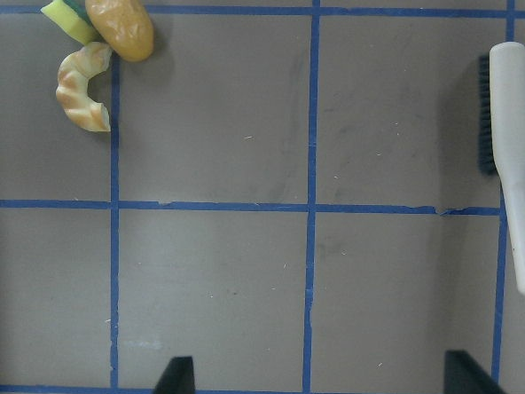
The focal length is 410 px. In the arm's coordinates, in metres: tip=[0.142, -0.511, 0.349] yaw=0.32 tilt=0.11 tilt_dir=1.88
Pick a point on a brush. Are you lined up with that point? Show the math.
Brush: pixel (503, 132)
Going straight down, the gripper lands at: (298, 263)
Offset right in the image: about 0.226 m
Offset up in the image: about 0.143 m
Image right, in the arm's axes = (cos(yaw), sin(yaw)) = (cos(0.32), sin(0.32)) = (0.949, 0.315)
Image up, in the arm's axes = (-sin(yaw), cos(yaw)) = (-0.315, 0.949)
Move = offset right * image right + offset up * image up = 0.226 * (0.949, 0.315) + 0.143 * (-0.315, 0.949) = (0.169, 0.207) m
New position = tip + move = (0.142, -0.511) + (0.169, 0.207) = (0.311, -0.304) m
Length of the move = sqrt(0.169^2 + 0.207^2) = 0.267 m
Lined up (within 0.02 m)? 0.267 >= 0.02, so no
